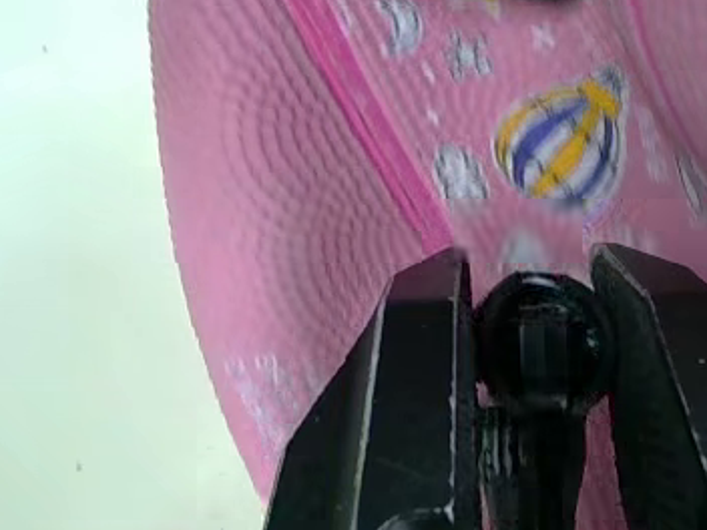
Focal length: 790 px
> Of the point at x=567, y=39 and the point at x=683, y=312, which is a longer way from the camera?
Farther: the point at x=567, y=39
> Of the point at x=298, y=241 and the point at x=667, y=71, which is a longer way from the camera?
Farther: the point at x=298, y=241
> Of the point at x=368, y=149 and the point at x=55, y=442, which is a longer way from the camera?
Farther: the point at x=55, y=442
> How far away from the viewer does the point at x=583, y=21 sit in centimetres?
The depth is 10.0cm.
